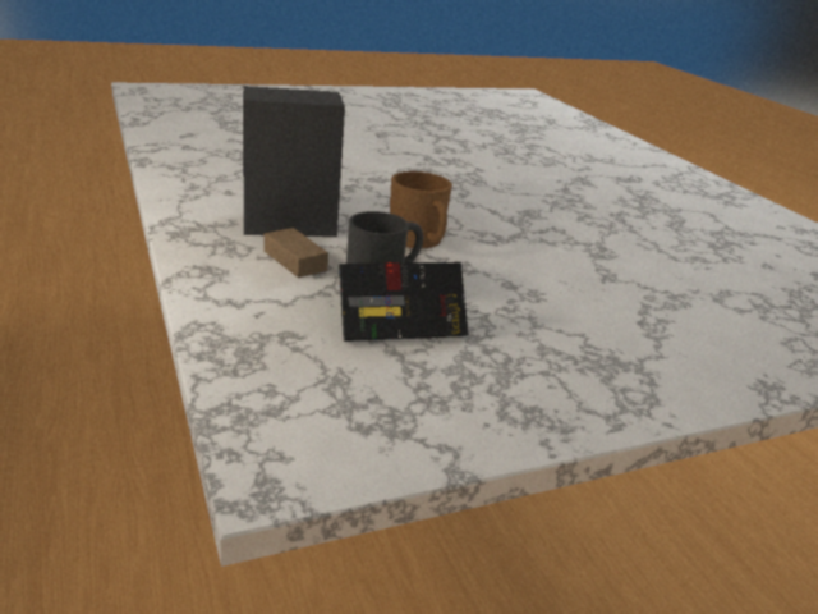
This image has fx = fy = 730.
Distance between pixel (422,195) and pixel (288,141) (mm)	176
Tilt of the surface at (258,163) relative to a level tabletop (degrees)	90
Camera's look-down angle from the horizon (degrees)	29
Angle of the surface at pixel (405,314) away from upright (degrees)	42
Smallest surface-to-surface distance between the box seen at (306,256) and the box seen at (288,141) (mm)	29
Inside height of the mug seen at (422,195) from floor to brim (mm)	74
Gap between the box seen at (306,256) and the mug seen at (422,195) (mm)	123
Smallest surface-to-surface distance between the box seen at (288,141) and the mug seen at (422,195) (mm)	66
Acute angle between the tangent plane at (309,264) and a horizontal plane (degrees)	89
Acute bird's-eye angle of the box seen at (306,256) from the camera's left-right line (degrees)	51
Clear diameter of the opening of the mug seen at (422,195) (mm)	70
